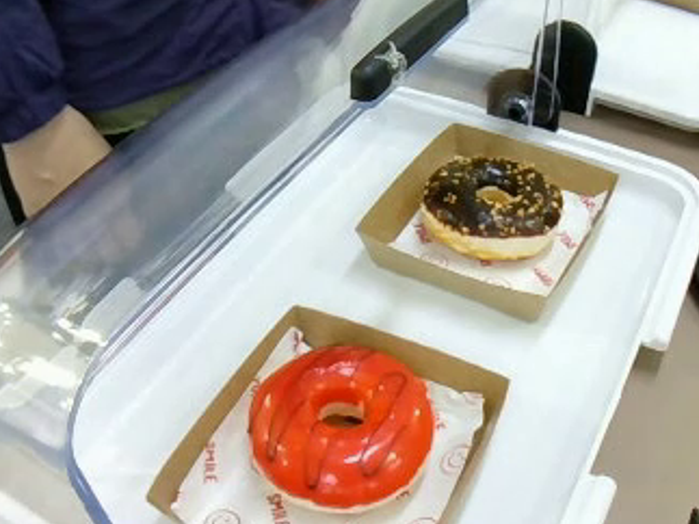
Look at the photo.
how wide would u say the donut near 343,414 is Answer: 9.1 cm
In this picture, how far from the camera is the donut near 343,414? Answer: 38.5 cm
